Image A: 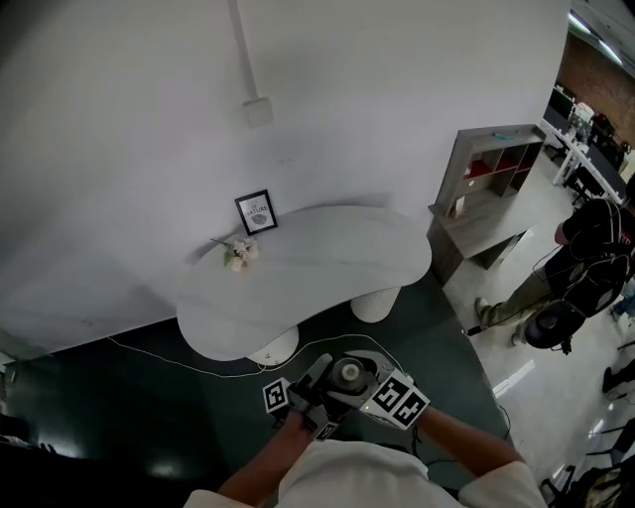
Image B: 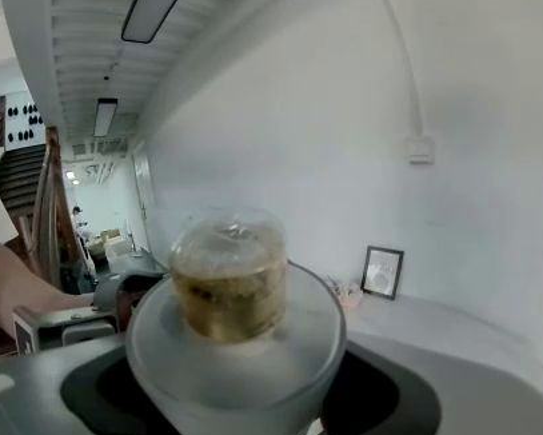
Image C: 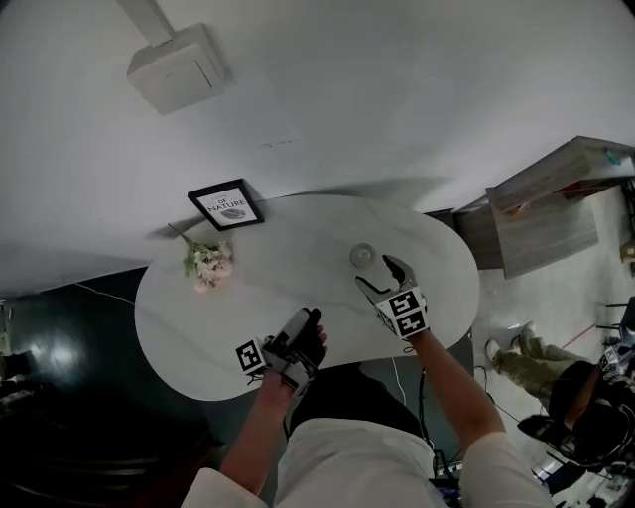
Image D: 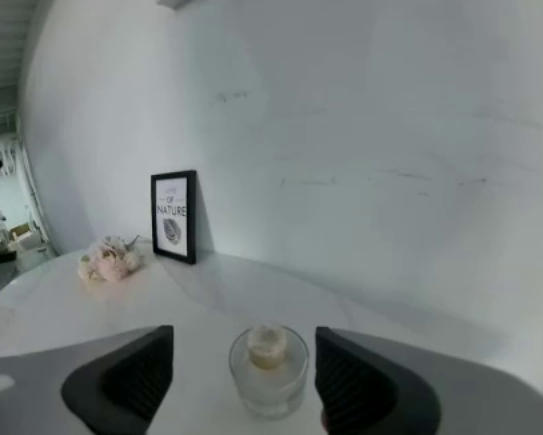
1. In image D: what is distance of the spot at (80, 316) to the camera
It's roughly 0.25 m from the lens.
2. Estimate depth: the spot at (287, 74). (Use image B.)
0.92 m from the camera.
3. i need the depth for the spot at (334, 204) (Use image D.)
Roughly 0.31 m from the viewpoint.
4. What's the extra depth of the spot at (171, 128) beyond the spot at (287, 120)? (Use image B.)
The spot at (171, 128) sits 0.87 m further back.
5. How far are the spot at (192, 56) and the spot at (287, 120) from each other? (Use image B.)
It's about 1.21 m.
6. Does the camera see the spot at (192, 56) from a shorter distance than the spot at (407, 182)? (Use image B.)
no
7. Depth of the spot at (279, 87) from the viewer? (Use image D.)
Approximately 0.27 m.
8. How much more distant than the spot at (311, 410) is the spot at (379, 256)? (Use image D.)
I'd say 0.16 m.
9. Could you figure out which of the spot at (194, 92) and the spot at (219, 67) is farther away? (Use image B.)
The spot at (194, 92).
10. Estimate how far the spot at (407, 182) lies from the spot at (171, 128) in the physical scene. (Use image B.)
Somewhere around 2.08 m.
